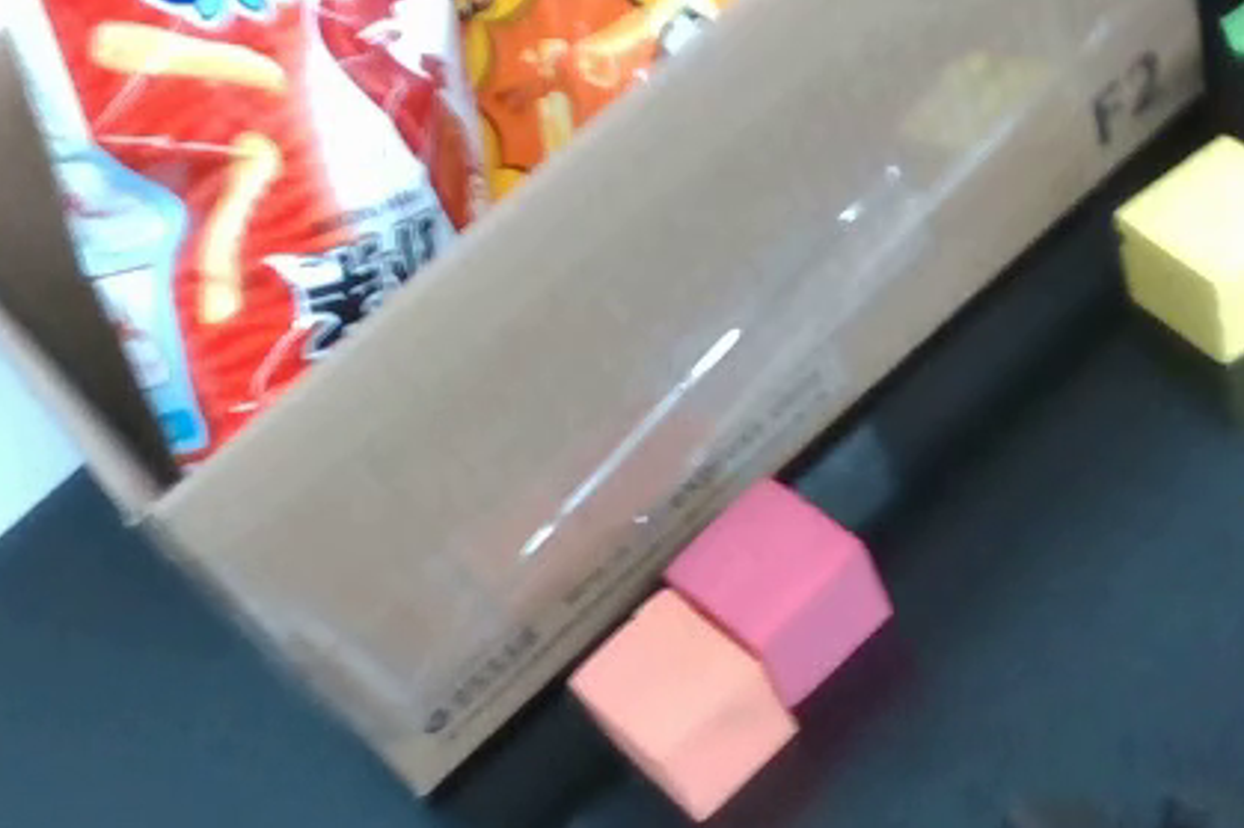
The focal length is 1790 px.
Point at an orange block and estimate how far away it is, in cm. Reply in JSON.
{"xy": [684, 701], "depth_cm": 44.8}
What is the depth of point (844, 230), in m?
0.47
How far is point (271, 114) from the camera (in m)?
0.42
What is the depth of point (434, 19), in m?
0.45
